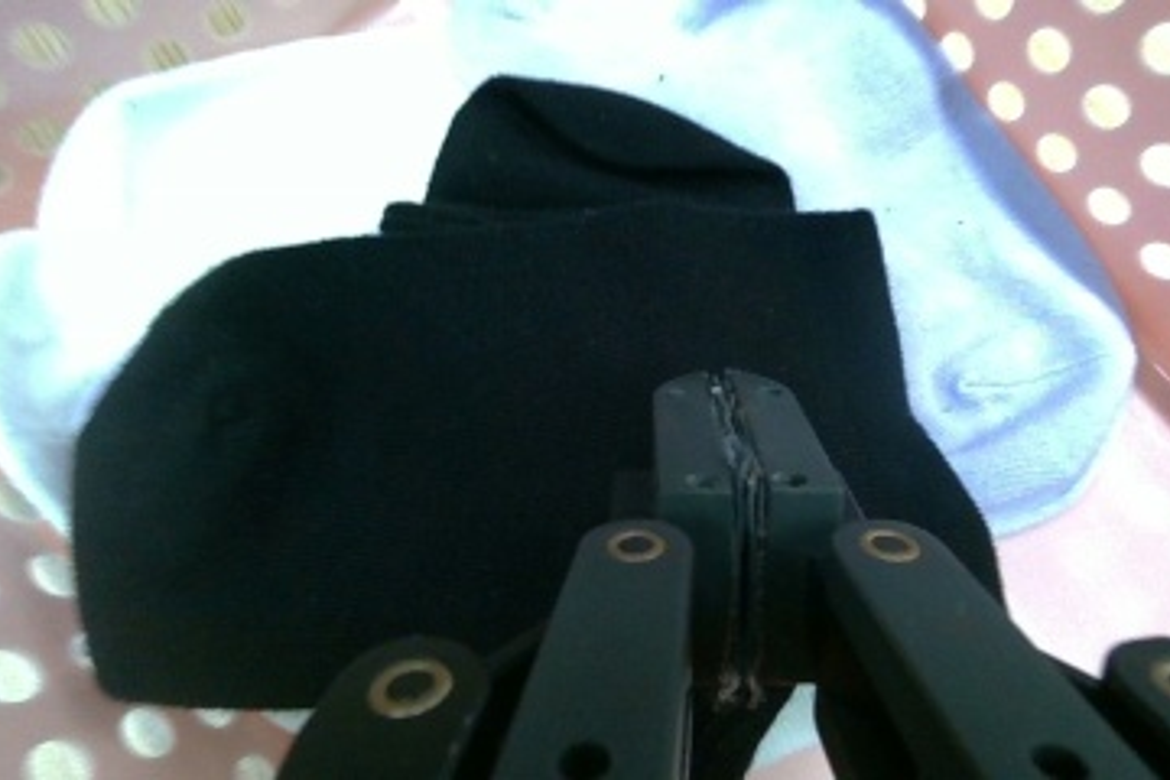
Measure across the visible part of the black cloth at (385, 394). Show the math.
True span: about 13.9 cm
Endpoints: (80, 443), (892, 313)
Apparent span = sqrt((892 - 80)^2 + (443 - 313)^2) = 822 px
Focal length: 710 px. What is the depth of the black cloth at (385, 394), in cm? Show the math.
Distance = focal length * true span / apparent span = 710 * 13.9 / 822 = 12.0 cm
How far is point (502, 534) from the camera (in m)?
0.10
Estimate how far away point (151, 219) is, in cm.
15.5
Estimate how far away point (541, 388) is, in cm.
12.6
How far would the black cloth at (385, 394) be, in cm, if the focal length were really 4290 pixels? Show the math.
Distance = focal length * true span / apparent span = 4290 * 13.9 / 822 = 72.5 cm
